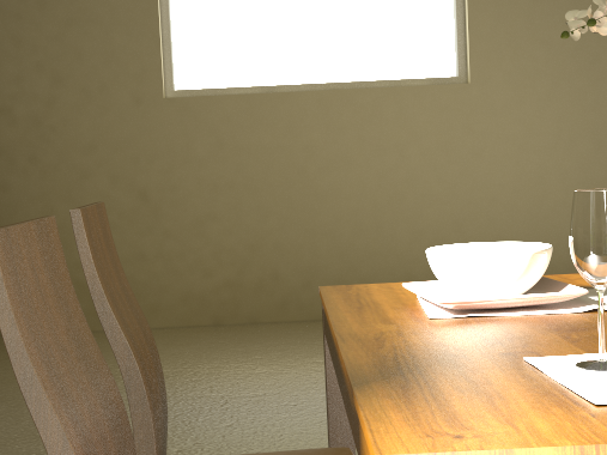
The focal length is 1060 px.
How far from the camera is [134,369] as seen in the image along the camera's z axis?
1840 mm

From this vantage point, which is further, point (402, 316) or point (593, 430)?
point (402, 316)

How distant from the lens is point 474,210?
23.3 ft

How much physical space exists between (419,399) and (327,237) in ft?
19.1

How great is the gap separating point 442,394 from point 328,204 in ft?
19.0

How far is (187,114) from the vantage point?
702 cm

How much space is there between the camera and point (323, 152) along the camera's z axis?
705 cm

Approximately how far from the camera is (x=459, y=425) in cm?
114

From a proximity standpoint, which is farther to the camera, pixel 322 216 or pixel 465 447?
pixel 322 216

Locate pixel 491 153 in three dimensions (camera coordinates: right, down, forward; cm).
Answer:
(125, -49, 708)

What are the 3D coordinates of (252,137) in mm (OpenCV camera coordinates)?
(-341, -598, 7036)

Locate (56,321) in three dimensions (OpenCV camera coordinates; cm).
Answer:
(-33, 13, 143)

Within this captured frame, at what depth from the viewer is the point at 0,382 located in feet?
18.1

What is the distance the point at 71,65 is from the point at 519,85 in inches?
116

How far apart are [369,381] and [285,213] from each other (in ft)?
18.7

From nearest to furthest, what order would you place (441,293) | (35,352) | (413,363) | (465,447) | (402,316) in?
(465,447) → (35,352) → (413,363) → (402,316) → (441,293)

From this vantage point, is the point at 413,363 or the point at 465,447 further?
the point at 413,363

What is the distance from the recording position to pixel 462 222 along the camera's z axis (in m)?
7.10

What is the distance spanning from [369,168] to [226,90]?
3.56 feet

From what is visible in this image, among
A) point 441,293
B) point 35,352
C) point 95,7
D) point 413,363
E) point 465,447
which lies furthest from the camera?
point 95,7

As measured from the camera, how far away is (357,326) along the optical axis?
1.84m

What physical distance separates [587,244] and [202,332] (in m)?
5.65

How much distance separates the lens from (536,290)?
204cm
